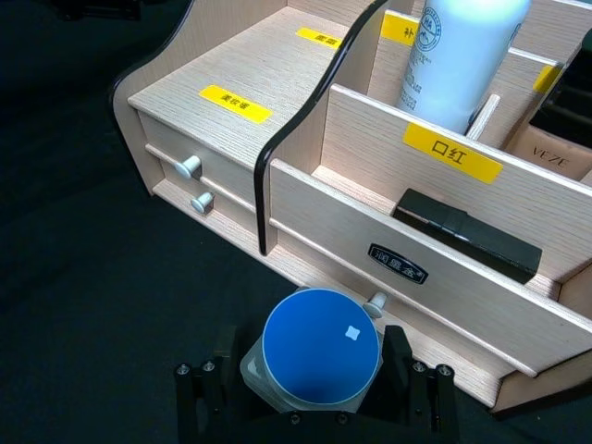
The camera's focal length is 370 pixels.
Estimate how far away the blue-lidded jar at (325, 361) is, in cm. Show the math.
Physical size: about 5.3 cm
Endpoints: (264, 324), (368, 387)
Size in the image = sqrt((368 - 264)^2 + (387 - 324)^2) = 122 px
Distance from the camera = focal length * physical size / size in the image = 370 * 5.3 / 122 = 16.1 cm
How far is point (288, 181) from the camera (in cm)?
18.6
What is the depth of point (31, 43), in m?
0.415
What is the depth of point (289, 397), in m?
0.154
